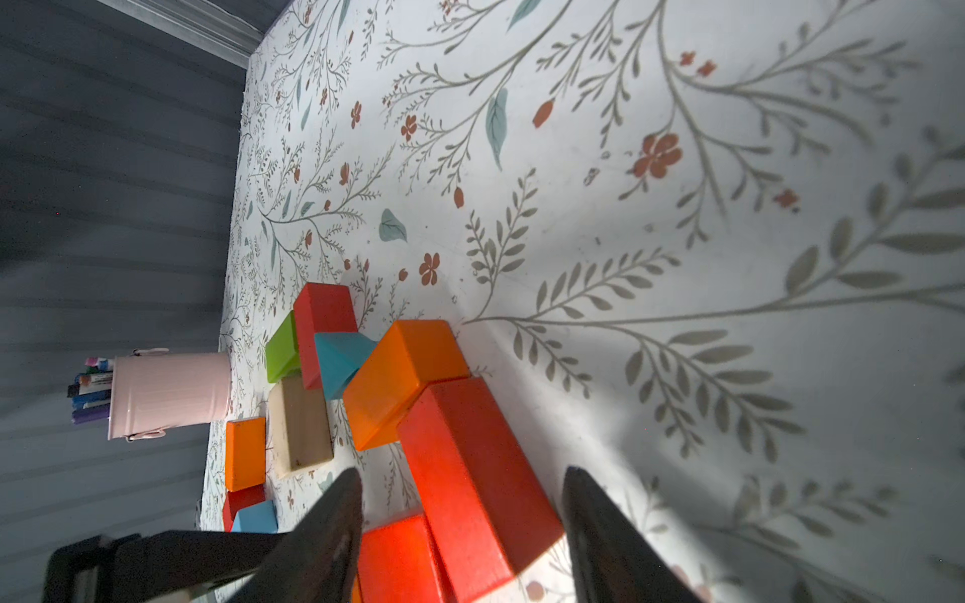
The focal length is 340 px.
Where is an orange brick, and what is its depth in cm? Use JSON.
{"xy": [417, 357], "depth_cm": 13.6}
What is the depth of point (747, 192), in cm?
8.5
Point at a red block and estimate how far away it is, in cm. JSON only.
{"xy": [494, 522], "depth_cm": 10.4}
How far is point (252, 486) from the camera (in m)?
0.33
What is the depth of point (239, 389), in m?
0.43
